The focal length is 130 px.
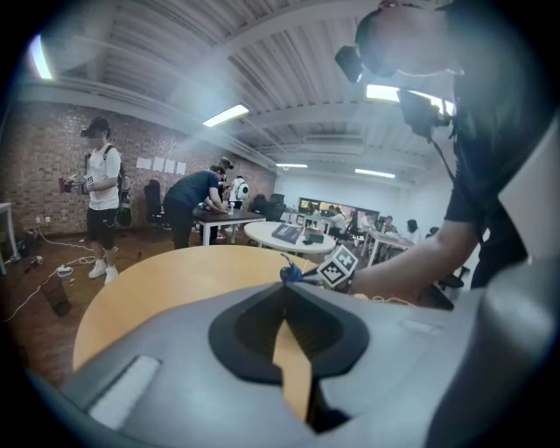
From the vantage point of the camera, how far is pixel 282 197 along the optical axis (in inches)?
95.62

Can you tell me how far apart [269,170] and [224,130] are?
2437 mm

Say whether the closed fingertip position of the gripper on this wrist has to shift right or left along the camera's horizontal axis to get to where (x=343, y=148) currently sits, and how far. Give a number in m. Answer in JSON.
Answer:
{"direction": "right", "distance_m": 1.514}

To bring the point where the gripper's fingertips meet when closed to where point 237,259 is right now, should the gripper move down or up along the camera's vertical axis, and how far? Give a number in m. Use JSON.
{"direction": "down", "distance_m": 0.151}

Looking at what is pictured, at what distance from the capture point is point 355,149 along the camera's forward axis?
258.2 cm

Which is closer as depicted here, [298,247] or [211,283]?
[211,283]

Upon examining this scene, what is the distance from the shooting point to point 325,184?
449.1 cm

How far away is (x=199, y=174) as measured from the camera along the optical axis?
1.268 m

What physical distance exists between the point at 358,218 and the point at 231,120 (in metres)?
4.770

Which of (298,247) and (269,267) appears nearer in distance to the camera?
(269,267)

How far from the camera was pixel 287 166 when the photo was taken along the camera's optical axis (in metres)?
4.787

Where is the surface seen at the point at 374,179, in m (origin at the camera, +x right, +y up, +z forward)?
(3.228, 1.359, 3.746)

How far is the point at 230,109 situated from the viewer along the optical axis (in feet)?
5.157

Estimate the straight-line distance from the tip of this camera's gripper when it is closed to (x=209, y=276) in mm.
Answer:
482

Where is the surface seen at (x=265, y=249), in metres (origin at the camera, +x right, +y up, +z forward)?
(-0.083, -0.192, 0.846)

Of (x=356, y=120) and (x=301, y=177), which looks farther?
(x=301, y=177)

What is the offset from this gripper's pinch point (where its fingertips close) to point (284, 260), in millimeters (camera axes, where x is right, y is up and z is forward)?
(29, -177, 631)

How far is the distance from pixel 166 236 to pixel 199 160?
6.441ft

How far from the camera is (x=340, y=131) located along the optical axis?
2.573 meters

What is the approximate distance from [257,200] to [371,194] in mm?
3924

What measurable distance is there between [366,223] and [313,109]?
3706 millimetres

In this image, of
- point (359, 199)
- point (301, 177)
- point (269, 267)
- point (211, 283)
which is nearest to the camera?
point (211, 283)

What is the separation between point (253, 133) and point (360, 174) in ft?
11.922

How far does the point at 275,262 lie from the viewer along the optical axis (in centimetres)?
69.3

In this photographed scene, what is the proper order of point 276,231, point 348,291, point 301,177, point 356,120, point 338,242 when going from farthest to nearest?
1. point 301,177
2. point 338,242
3. point 356,120
4. point 276,231
5. point 348,291

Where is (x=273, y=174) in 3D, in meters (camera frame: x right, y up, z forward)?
(-0.201, 1.871, 5.217)

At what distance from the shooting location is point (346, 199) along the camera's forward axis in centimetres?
427.3
